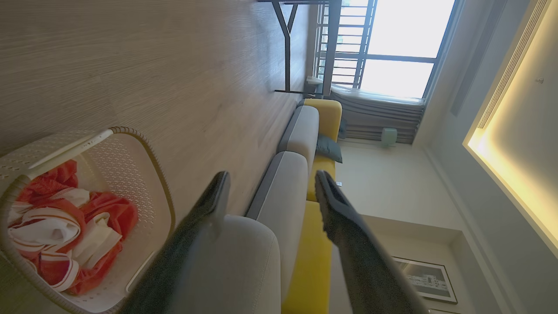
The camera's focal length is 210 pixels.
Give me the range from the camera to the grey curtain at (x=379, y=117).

~370.4 cm

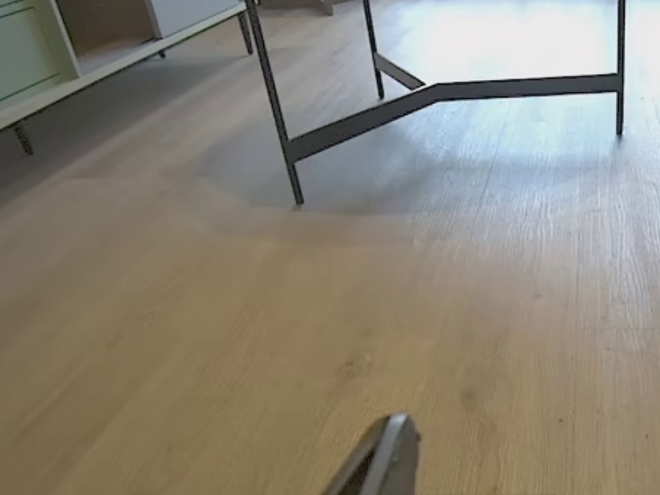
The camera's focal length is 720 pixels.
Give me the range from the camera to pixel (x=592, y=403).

~77.4 cm

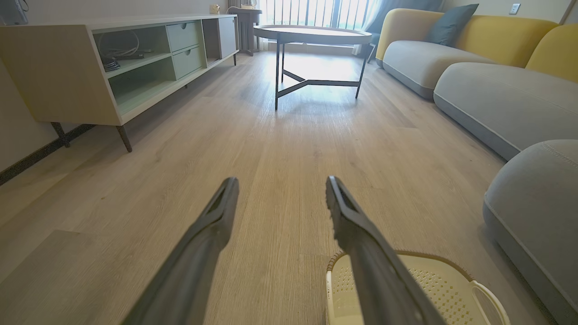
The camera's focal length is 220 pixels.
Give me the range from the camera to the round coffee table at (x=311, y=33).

~126.7 cm

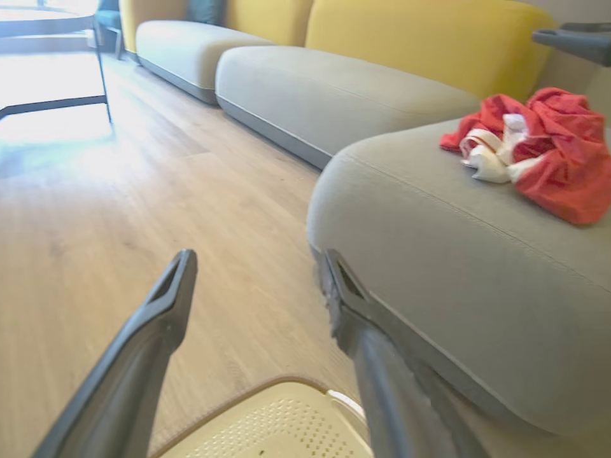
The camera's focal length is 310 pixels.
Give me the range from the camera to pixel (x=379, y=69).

~128.5 cm

